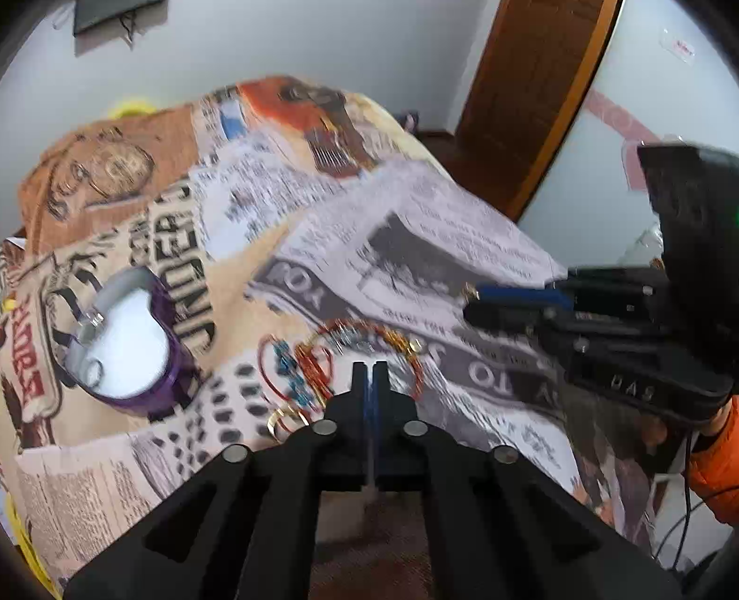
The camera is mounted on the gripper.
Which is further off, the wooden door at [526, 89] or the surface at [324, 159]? the wooden door at [526, 89]
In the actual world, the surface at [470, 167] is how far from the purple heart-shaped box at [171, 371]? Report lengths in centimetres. 204.9 centimetres
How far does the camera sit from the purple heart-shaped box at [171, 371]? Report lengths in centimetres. 13.3 centimetres
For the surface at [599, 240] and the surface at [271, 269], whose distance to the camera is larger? the surface at [599, 240]
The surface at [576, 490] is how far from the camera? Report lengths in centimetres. 9.0 centimetres
